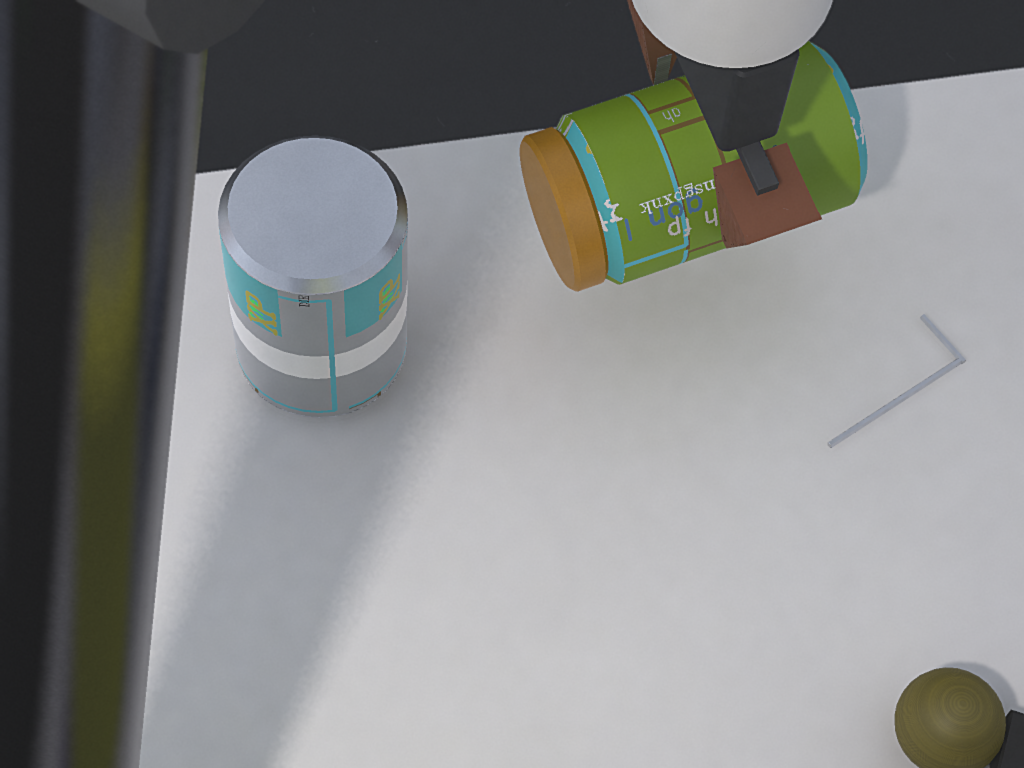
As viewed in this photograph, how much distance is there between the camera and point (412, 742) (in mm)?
809

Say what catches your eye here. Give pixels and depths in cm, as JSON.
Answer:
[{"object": "jar", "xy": [657, 176], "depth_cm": 82.0}, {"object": "ball", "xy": [949, 720], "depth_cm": 78.1}]

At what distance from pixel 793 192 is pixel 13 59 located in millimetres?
469

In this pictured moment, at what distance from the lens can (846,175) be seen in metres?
0.840

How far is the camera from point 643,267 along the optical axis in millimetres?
841

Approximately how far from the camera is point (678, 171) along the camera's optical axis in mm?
821

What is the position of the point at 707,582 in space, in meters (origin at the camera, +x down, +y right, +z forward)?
(0.082, 0.081, 0.849)

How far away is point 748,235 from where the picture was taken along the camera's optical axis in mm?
759

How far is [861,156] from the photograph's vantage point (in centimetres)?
83.9

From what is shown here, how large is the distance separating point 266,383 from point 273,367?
0.019 m

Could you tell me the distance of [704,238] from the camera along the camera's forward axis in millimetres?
839

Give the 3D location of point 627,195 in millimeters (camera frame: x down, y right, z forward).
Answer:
(-75, 46, 819)

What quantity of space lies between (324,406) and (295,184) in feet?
0.353

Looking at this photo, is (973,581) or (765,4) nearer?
(765,4)

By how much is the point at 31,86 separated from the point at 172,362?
8.4 centimetres

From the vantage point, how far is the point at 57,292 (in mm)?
373

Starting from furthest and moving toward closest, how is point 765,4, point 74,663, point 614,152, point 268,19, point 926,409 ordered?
point 268,19
point 926,409
point 614,152
point 765,4
point 74,663
